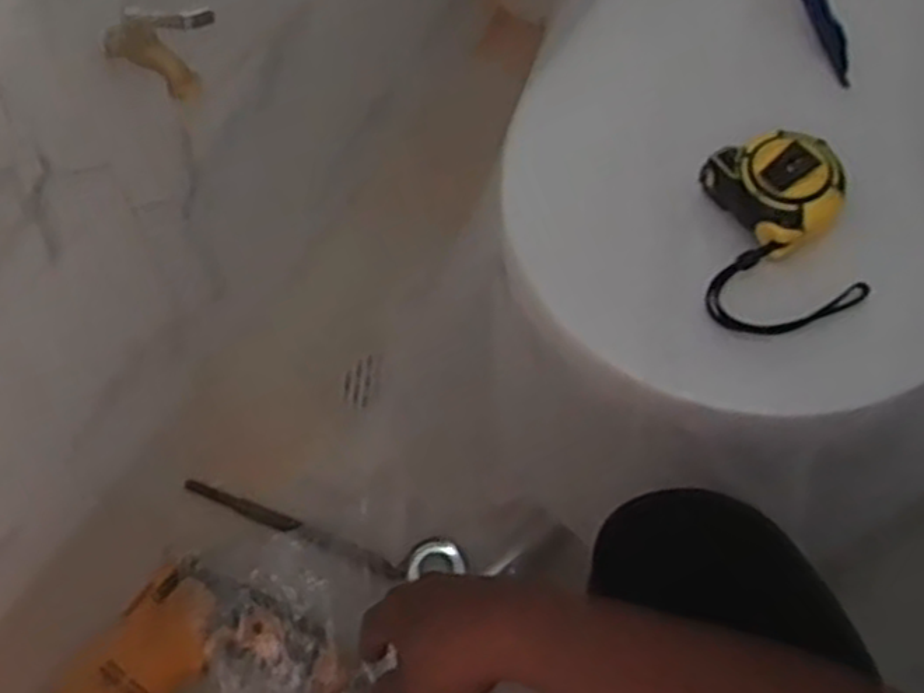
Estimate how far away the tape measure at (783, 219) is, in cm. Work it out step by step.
Endpoints: (780, 129), (780, 335)
Actual span ≈ 12.0 cm
Span in the image = 335 − 129 = 206 px
Focal length ≈ 1010 px
Distance from the camera = focal length × actual span ÷ span in the image = 1010 × 12.0 ÷ 206 = 58.8 cm
